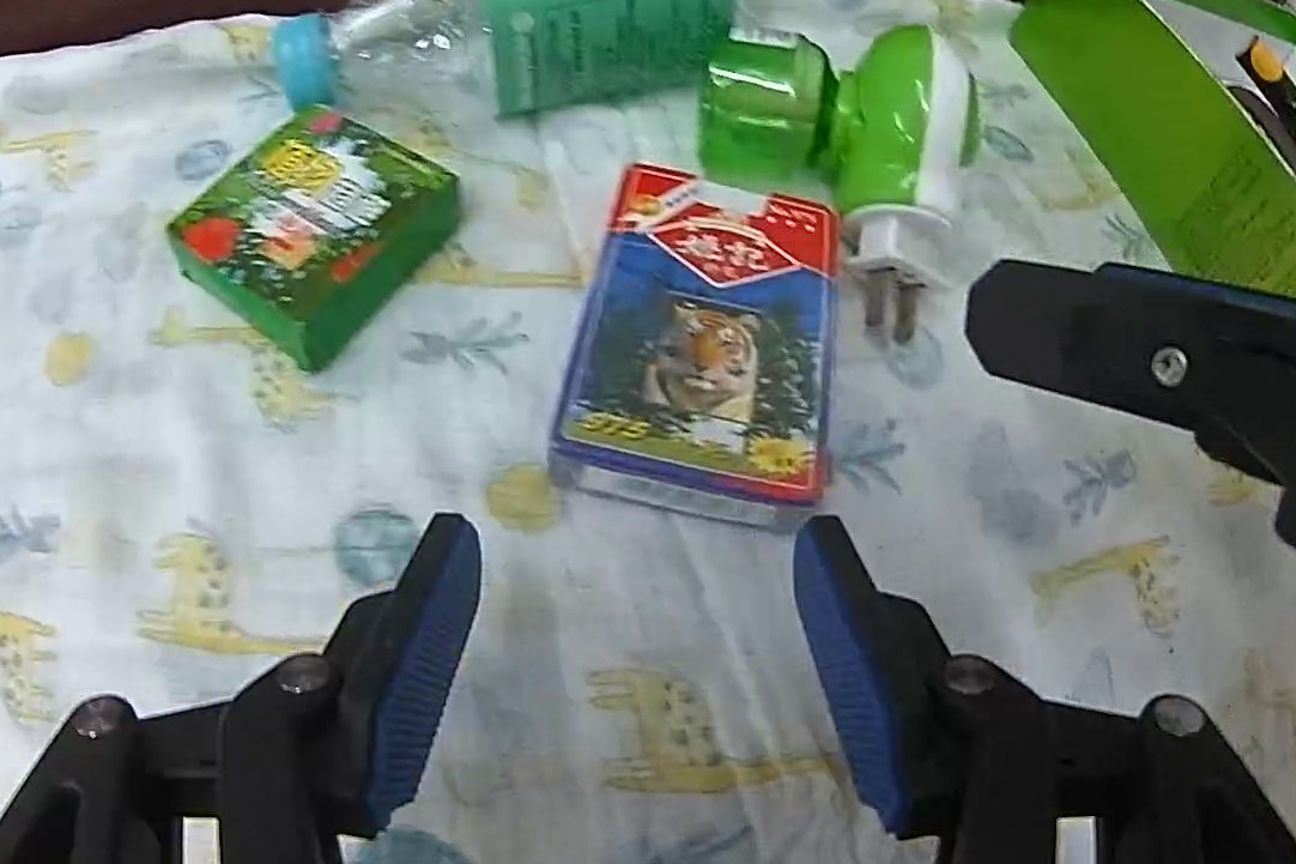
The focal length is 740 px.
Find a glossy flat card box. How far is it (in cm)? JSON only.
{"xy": [698, 343], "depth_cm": 16.1}
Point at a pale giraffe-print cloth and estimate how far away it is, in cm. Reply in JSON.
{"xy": [82, 521], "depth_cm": 13.3}
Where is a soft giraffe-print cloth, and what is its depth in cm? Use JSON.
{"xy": [43, 582], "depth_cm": 12.3}
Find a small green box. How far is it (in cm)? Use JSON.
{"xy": [315, 229], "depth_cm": 16.5}
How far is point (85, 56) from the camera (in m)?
0.184
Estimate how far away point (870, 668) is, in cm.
7.9
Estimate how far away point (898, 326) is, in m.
0.188
